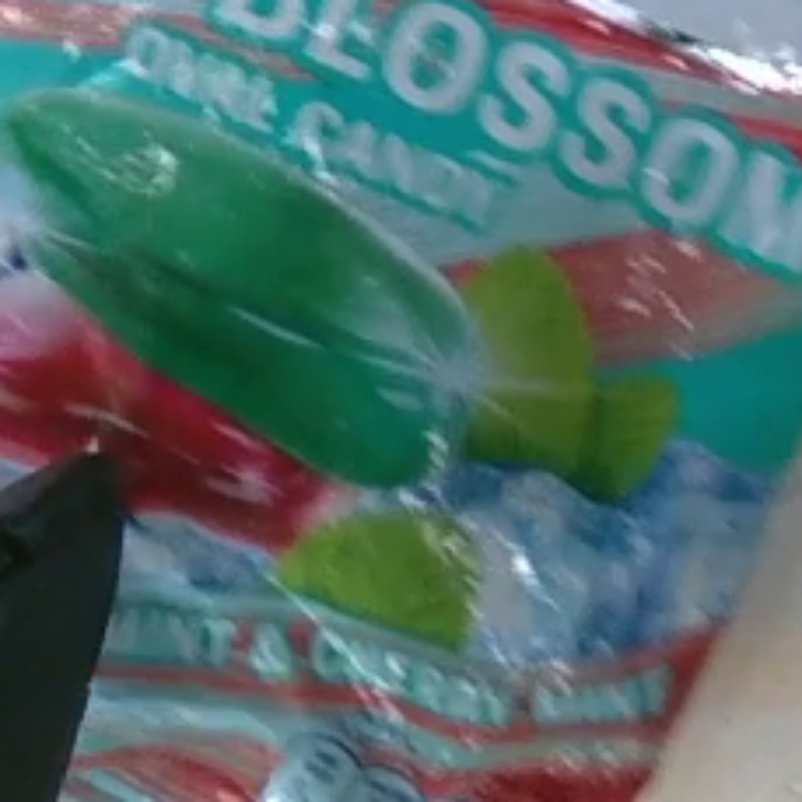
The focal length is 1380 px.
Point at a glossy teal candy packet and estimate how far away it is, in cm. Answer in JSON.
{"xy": [379, 54], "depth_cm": 12.5}
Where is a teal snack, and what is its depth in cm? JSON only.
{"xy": [215, 257], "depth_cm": 13.0}
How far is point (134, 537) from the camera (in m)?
0.14
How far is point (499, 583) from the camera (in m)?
0.14
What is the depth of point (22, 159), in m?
0.13
